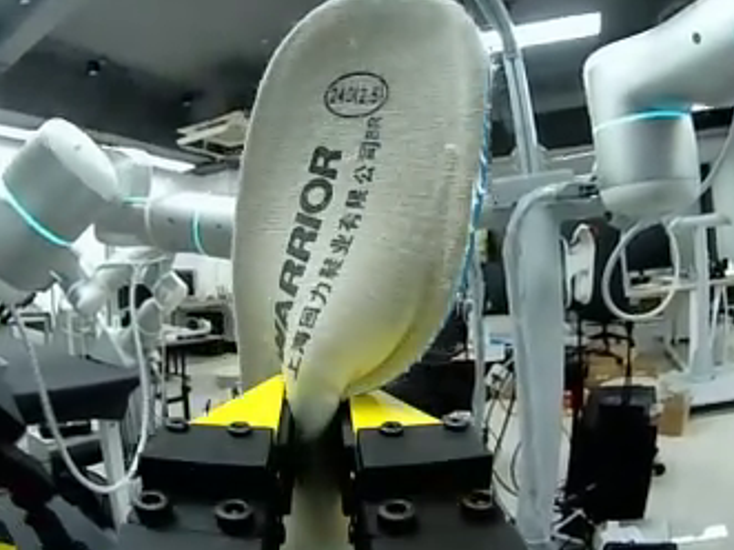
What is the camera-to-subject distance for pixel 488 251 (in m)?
1.803

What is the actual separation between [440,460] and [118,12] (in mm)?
4441

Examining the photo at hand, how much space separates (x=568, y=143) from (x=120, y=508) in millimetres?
5503

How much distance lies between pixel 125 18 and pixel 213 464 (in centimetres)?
450.6

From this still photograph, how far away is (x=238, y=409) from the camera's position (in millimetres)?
98

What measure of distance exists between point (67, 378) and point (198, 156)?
5.124m

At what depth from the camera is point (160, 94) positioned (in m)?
4.882

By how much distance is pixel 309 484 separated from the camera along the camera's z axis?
104 mm

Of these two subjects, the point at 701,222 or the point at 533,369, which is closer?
the point at 533,369

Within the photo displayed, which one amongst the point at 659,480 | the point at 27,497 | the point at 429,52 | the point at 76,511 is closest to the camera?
the point at 429,52

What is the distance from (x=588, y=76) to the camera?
43.5 centimetres

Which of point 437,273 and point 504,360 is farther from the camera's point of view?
point 504,360

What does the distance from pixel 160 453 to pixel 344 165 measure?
7.3 centimetres

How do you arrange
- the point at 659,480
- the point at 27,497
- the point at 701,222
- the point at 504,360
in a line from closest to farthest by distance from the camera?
the point at 27,497
the point at 504,360
the point at 659,480
the point at 701,222

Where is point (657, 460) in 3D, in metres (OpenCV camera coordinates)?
(1.523, 1.012, 1.975)

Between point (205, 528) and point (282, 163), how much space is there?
85 millimetres

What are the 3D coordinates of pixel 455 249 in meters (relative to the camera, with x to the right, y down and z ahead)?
(0.019, -0.005, 0.097)

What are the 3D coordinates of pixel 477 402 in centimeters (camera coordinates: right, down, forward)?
(27.3, 31.5, 110.0)

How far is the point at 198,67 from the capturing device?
437.9cm

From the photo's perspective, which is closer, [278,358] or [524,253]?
[278,358]

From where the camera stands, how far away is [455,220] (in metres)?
0.097

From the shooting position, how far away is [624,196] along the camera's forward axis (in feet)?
1.483

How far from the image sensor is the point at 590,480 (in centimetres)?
120.6
